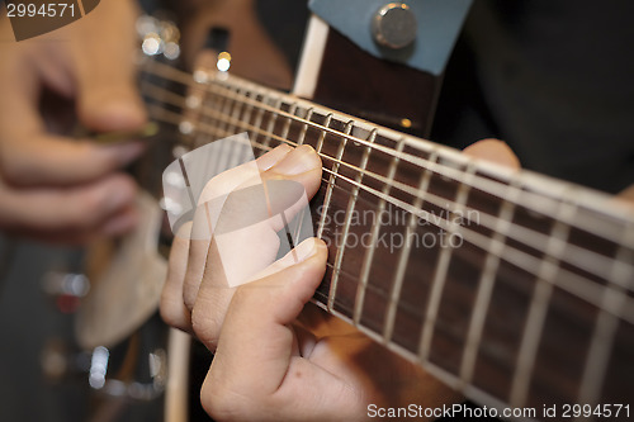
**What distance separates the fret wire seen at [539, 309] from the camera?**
0.158 metres

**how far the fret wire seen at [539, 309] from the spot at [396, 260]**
0.040 metres

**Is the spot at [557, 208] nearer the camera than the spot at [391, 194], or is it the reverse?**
the spot at [557, 208]

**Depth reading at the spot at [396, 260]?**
0.184 metres

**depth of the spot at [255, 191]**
0.214 metres

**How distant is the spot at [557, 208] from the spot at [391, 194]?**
0.046 metres

